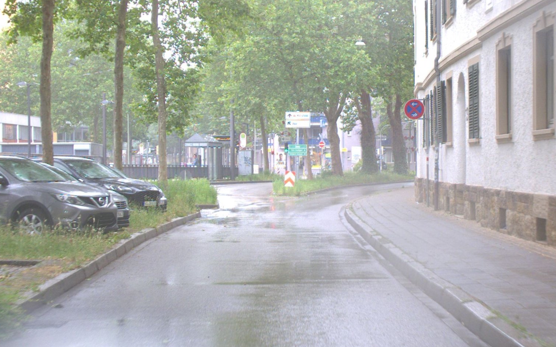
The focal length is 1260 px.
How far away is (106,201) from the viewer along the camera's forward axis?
21.9 m

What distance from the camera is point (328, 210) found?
68.7m

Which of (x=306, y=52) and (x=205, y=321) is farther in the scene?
(x=306, y=52)

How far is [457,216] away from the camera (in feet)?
93.1

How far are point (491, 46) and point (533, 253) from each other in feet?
27.8

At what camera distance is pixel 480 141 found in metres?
27.3

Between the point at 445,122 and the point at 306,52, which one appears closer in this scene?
the point at 445,122

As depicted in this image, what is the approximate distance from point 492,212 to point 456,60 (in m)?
6.22

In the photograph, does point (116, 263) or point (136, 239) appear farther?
point (136, 239)

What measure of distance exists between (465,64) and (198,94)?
20509 millimetres

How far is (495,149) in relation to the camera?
83.2 feet

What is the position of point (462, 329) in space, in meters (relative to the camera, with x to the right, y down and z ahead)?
(1.71, 1.44, 11.72)

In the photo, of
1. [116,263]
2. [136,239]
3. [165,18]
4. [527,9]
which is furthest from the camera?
[165,18]

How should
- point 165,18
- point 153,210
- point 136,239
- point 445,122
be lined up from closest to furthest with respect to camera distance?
point 136,239 < point 153,210 < point 445,122 < point 165,18

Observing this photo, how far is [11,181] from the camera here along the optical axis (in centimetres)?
2190

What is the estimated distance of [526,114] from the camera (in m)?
21.2

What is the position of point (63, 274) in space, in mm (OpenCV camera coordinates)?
(-2789, 1301, 16417)

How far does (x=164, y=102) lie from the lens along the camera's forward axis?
47.9m

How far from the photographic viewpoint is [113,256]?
19017 millimetres

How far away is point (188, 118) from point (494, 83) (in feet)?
78.1

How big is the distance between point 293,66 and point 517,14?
169ft

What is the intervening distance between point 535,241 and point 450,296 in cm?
648

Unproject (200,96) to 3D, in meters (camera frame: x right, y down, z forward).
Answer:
(-2.92, -2.87, 47.35)
